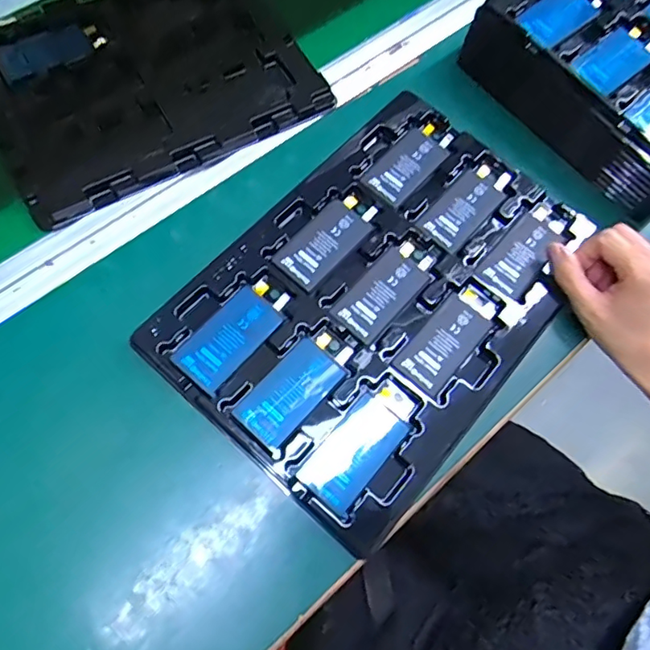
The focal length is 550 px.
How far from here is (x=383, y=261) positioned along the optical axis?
441 mm

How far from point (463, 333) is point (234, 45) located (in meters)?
0.339

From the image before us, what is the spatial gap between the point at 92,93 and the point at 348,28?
65.6 centimetres

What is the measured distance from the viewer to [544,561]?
0.461m

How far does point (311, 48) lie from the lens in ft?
3.546

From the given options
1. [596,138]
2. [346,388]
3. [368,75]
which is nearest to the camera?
[346,388]

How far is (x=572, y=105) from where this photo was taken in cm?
45.7

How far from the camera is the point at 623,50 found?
46.4 cm

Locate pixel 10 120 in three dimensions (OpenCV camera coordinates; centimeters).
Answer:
(-26.4, -17.2, 45.8)

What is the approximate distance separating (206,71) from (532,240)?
0.326 metres

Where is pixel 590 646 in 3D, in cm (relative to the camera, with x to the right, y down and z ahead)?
(19.2, 23.3, 39.5)

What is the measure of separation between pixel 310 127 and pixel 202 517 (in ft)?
1.103

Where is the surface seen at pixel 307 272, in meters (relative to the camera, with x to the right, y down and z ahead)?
(-0.014, -0.042, 0.433)

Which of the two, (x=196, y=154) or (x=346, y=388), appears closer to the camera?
(x=346, y=388)

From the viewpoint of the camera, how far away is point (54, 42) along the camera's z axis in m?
0.489

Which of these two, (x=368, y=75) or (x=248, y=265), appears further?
(x=368, y=75)

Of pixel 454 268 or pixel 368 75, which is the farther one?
pixel 368 75

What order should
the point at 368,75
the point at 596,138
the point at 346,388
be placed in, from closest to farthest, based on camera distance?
the point at 346,388
the point at 596,138
the point at 368,75

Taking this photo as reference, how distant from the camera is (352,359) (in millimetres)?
413

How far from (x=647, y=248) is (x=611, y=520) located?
0.798 ft

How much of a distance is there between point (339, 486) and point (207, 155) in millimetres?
290

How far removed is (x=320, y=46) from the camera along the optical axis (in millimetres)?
1063

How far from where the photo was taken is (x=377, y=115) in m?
0.489
